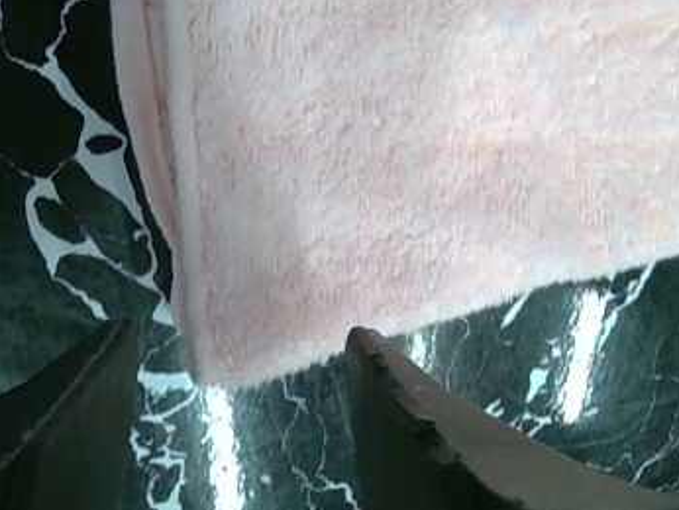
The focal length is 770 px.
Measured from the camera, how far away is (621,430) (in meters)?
0.295

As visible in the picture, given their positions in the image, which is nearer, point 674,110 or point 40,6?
point 40,6

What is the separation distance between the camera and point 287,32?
13.4 centimetres

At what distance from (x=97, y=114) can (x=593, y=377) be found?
0.192 metres

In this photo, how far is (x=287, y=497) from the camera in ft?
0.783

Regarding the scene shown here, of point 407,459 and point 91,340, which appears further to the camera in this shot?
point 91,340

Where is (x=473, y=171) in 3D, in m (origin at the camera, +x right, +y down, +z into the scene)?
(0.028, -0.018, 0.169)

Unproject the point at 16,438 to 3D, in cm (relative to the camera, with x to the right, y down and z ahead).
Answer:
(-3.7, 2.1, 8.3)

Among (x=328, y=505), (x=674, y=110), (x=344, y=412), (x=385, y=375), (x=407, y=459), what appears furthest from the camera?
(x=328, y=505)

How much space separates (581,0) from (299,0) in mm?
63

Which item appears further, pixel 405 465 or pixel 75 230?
pixel 75 230

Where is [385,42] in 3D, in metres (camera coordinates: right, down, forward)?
(0.008, -0.040, 0.144)

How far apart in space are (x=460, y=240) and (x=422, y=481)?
9.5 centimetres

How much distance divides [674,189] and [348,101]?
9.6 centimetres

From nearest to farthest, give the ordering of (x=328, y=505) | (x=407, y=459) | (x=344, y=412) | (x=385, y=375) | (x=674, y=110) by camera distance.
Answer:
1. (x=407, y=459)
2. (x=385, y=375)
3. (x=674, y=110)
4. (x=344, y=412)
5. (x=328, y=505)

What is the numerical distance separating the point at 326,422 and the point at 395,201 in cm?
8.9

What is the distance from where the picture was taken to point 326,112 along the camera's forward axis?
14.6 centimetres

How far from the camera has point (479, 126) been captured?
0.164 meters

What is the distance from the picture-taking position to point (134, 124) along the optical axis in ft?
0.475

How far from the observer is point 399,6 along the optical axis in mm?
142

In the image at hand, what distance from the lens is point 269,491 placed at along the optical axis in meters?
0.234

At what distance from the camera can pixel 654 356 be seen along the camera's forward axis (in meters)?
0.276

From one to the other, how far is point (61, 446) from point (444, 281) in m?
0.107
